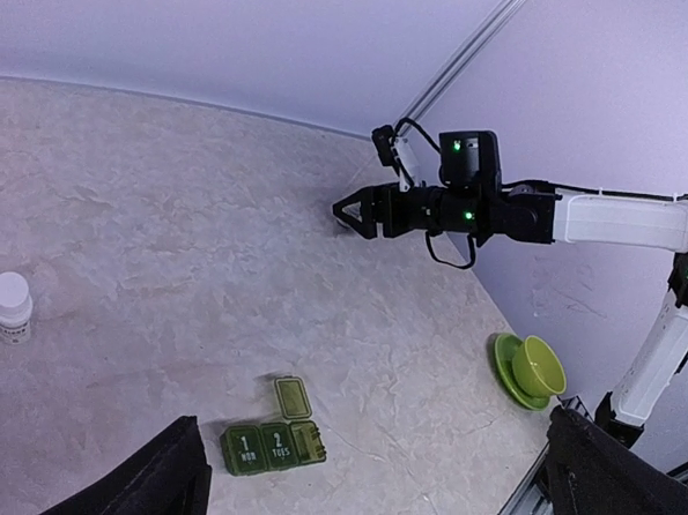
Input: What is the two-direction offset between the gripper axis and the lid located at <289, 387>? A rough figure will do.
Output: To line the gripper up with the lid located at <289, 387> in its own frame, it should move 7 cm to the left and 19 cm down.
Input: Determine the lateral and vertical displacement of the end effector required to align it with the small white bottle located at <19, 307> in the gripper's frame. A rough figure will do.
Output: Move 23 cm to the left and 4 cm down.
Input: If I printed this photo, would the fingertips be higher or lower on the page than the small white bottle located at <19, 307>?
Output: The fingertips are lower in the photo.
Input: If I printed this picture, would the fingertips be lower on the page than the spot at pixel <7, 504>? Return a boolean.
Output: False.
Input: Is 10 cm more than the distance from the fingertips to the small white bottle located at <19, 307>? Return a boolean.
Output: false
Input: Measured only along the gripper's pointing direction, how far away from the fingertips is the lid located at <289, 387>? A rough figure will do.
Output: About 19 cm, forward only.
